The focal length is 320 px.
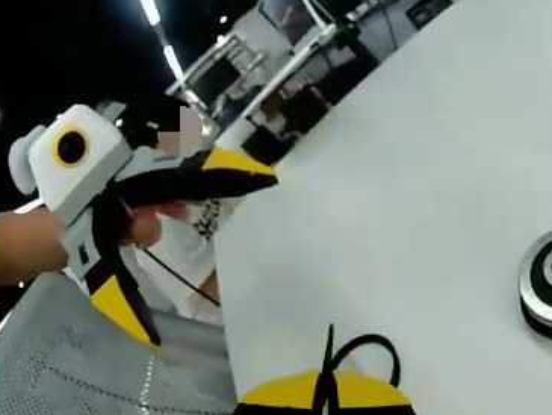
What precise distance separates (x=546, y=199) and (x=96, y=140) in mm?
279

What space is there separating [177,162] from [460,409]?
20.8 centimetres

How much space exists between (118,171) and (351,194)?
0.639 ft

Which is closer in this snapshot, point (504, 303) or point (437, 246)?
point (504, 303)

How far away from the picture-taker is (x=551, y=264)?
81 mm

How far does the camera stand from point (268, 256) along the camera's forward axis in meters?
0.315

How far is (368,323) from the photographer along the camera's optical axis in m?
0.161

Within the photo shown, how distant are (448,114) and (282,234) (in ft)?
0.653

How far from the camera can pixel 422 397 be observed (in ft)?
0.347

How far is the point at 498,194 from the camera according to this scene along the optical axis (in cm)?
14.7

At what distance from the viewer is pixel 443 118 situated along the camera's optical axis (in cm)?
24.6

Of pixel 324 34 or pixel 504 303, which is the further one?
pixel 324 34

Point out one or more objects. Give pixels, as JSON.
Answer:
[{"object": "ring", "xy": [360, 355]}]

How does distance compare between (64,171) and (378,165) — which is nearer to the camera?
(64,171)

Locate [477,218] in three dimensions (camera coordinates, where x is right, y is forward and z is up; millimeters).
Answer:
(108, 149, -6)

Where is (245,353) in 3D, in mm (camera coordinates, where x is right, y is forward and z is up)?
(-26, 227, -111)

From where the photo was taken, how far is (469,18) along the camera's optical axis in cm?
39.8

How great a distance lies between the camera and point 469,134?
20.4cm
